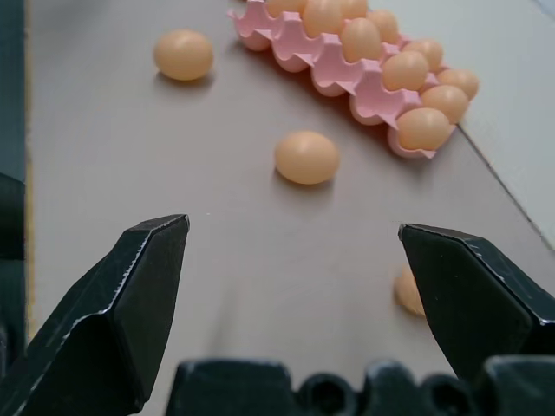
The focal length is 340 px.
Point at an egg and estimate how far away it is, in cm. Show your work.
Location: (307, 156)
Edges: (275, 157), (339, 157)
Size in the image = 339 - 275 = 64 px
Physical size ≈ 4.6 cm
Depth = focal length × physical size / size in the image = 340 × 4.6 / 64 = 24.4 cm
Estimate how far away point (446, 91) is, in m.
0.298
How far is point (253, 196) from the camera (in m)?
0.245
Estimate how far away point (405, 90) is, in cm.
29.2
